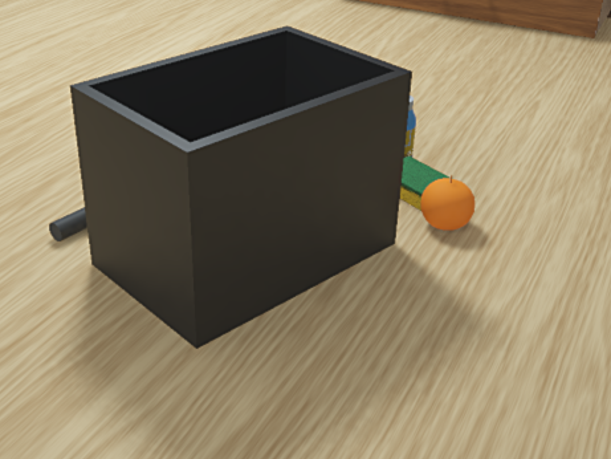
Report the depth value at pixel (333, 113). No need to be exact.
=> around 844 mm
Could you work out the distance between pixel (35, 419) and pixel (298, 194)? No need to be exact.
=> around 331 mm
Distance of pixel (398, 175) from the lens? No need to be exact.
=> around 968 mm
